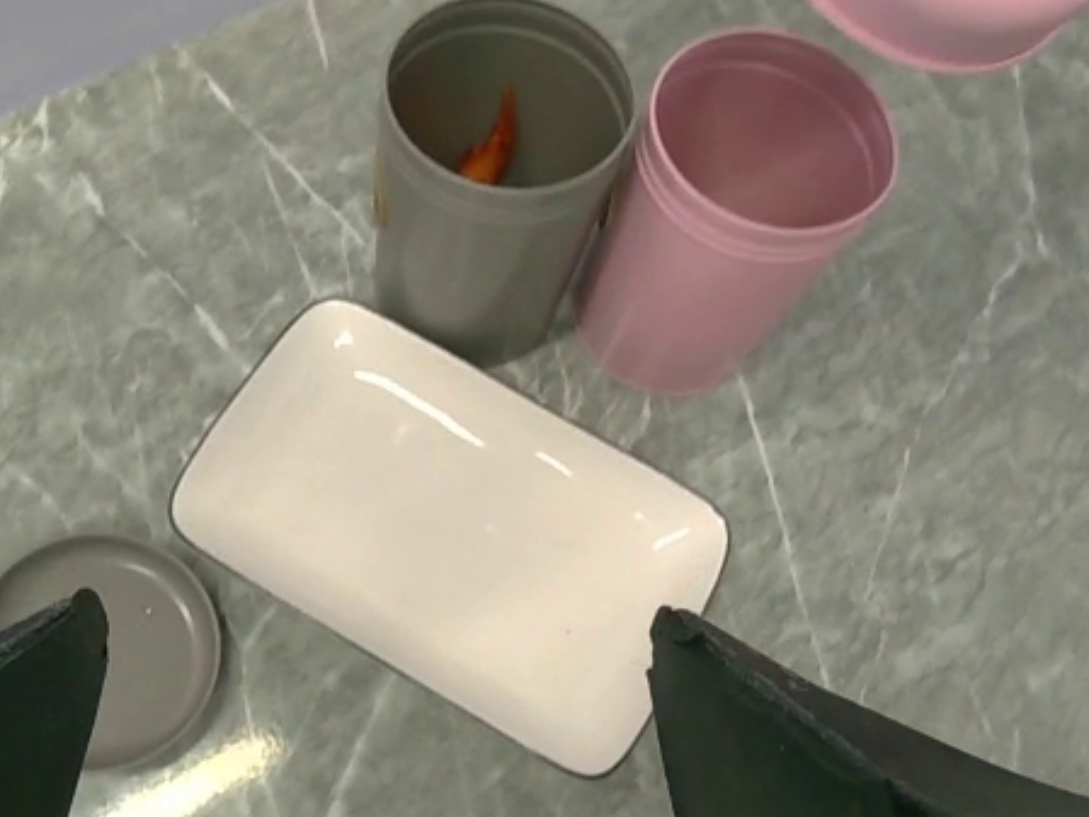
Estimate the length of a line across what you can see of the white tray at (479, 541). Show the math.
True size ≈ 15.1 cm
Edge pixels: (379, 656), (530, 402)
Apparent size = √((530 - 379)² + (656 - 402)²) = 295 px
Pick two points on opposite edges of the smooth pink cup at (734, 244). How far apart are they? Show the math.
True size ≈ 17.6 cm
Edge pixels: (681, 393), (807, 41)
Apparent size = √((807 - 681)² + (393 - 41)²) = 374 px
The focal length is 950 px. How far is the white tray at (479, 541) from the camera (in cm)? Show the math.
Distance = focal length · true size / apparent size = 950 · 15.1 / 295 = 48.6 cm
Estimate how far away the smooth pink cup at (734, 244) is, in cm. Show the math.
Distance = focal length · true size / apparent size = 950 · 17.6 / 374 = 44.7 cm
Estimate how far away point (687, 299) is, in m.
0.435
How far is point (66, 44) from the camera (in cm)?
53.9
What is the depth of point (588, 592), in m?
0.477
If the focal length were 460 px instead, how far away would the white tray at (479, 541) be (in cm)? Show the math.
Distance = focal length · true size / apparent size = 460 · 15.1 / 295 = 23.5 cm
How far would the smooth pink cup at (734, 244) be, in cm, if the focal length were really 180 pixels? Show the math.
Distance = focal length · true size / apparent size = 180 · 17.6 / 374 = 8.5 cm
